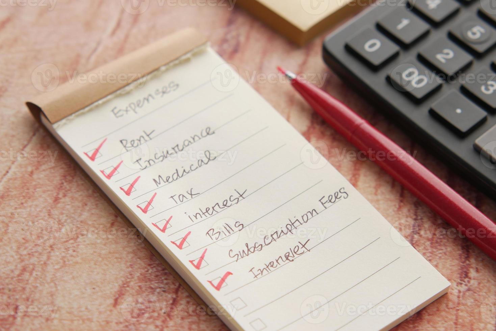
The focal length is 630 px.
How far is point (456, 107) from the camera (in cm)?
19.4
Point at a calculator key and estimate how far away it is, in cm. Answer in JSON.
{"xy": [458, 113], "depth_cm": 19.3}
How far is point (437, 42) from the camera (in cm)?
20.7
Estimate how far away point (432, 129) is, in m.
0.19
